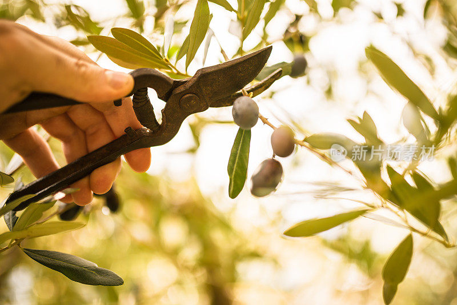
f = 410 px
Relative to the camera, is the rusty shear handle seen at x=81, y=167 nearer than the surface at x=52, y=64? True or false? False.
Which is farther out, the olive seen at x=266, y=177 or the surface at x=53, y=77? Between the olive seen at x=266, y=177 and the surface at x=53, y=77, the one lying at greater depth is the olive seen at x=266, y=177.
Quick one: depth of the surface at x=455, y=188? The camera sees the surface at x=455, y=188 at a depth of 14.2 centimetres.
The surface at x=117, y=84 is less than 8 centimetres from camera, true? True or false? False.
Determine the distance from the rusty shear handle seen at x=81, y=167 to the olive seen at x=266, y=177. The distance separating the rusty shear handle seen at x=81, y=167 and the olive seen at x=266, y=177 is roughly 9.7 centimetres.
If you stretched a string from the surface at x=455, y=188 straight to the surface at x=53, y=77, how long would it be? The distance from the surface at x=455, y=188 to the surface at x=53, y=77 is 15.8 centimetres.
